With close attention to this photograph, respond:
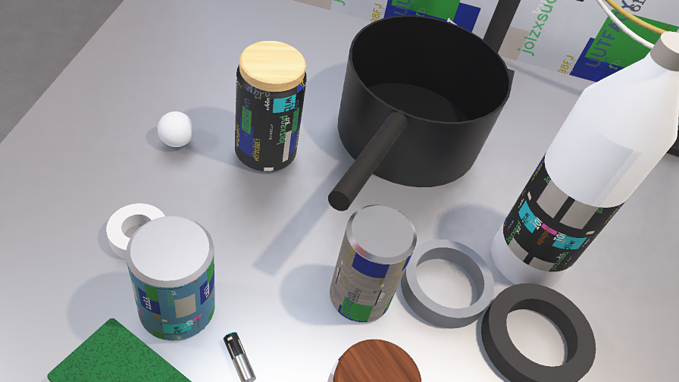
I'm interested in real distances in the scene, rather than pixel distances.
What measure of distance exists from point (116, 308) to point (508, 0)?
1.993ft

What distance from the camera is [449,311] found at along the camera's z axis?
0.63 metres

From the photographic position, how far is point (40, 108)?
2.456 feet

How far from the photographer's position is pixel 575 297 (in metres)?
0.69

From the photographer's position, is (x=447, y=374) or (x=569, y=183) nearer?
(x=569, y=183)

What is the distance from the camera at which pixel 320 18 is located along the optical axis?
953 mm

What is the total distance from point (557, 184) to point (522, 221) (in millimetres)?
73

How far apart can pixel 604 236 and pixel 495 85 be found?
0.23 meters

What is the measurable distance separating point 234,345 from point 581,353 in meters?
0.35

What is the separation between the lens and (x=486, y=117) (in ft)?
2.26

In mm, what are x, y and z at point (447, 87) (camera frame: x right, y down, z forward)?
(153, -146, 858)

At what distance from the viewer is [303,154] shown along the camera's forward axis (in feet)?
2.51

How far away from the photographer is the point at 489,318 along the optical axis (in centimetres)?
62.7

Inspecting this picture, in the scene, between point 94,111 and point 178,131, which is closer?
point 178,131

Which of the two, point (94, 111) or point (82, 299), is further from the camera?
point (94, 111)

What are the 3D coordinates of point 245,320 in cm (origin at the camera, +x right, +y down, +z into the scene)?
(-9.4, 13.1, 61.1)

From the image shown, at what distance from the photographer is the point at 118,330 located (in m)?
0.55
